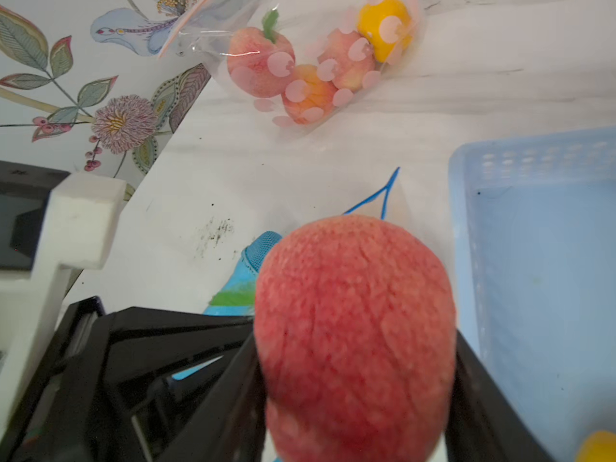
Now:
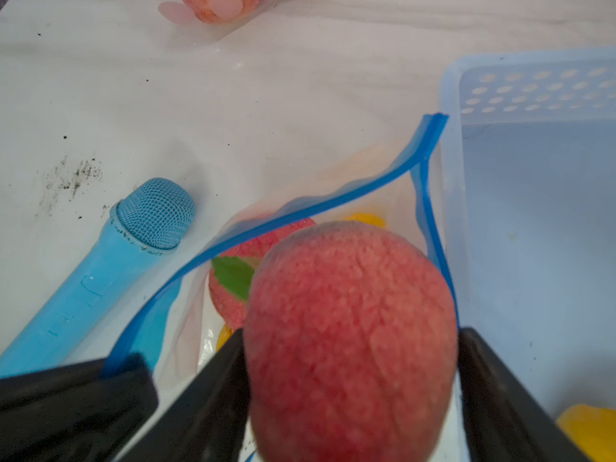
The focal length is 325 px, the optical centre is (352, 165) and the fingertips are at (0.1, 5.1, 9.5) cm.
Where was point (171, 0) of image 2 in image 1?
[280, 115]
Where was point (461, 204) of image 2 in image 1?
[465, 246]
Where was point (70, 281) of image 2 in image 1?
[214, 301]
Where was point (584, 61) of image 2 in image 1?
[561, 140]
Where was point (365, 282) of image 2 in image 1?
[371, 271]
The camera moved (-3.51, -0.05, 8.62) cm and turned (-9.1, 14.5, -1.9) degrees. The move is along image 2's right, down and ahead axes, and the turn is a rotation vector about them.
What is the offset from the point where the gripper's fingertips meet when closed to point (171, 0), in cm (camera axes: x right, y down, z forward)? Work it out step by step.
Match in image 1: (280, 115)
Lens distortion: small, but non-square pixels can throw off triangulation
Estimated depth ~ 23.6 cm
Right of the camera ~ -13.2 cm
Down from the camera ~ -11.1 cm
Offset = (right, down, depth) - fingertips = (-13.2, -11.1, 23.6) - (0.1, 5.1, 9.5) = (-13.3, -16.2, 14.1) cm
Between the fingers? no
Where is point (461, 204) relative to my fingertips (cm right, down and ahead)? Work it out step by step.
Match in image 1: (465, 246)
Lens distortion: small
Without the rotation = (465, 246) rotated by (9.1, -14.5, 1.9) degrees = (375, 192)
Shift in x = 375 - 461 = -86 px
Pixels from centre = 375 - 352 = 23 px
Depth = (focal length * move right - pixels from centre * move ahead) / shift = (325 * (-3.51) - 23 * 8.62) / (-86) = (-1140.75 - 198.26) / (-86) = -1339.01 / (-86) = 15.6 cm
Right of the camera = (x - centre x) * depth / focal length = (461 - 352) * 15.6 / 325 = 5.2 cm
Down from the camera = (y - centre y) * depth / focal length = (204 - 165) * 15.6 / 325 = 1.9 cm
Offset = (right, down, depth) - fingertips = (5.2, 1.9, 15.6) - (0.1, 5.1, 9.5) = (5.1, -3.2, 6.1) cm
Between the fingers? no
